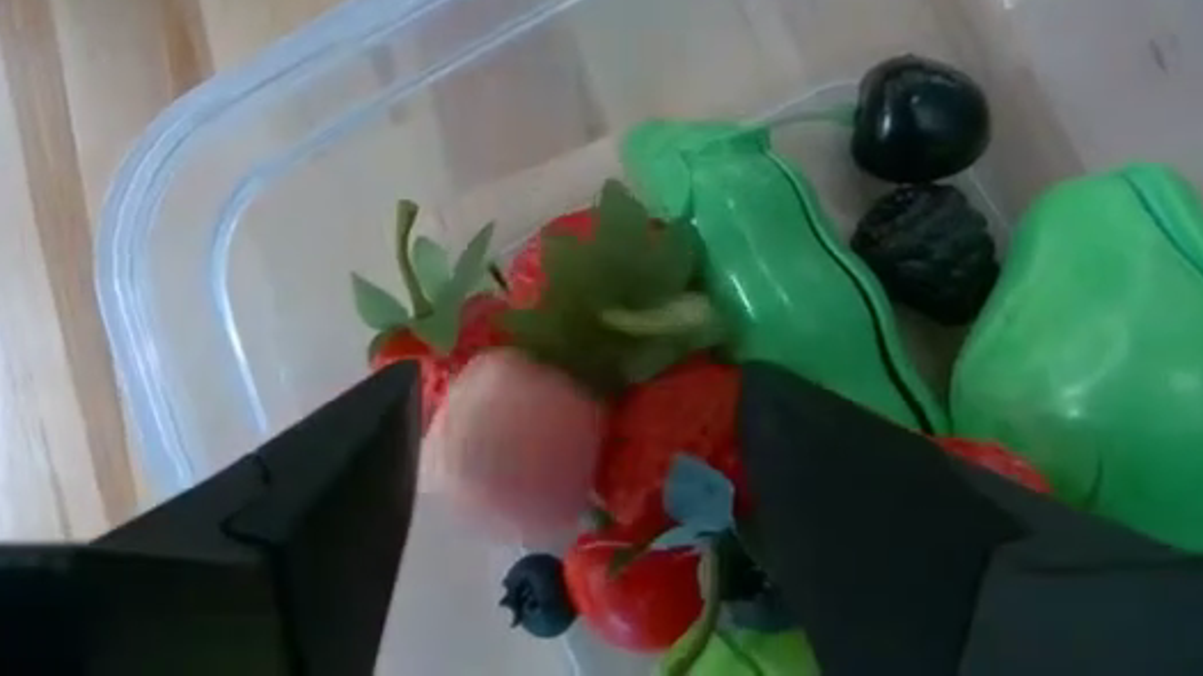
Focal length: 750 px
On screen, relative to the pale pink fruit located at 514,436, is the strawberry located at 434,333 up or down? up
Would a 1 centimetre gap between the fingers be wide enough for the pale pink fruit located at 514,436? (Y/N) N
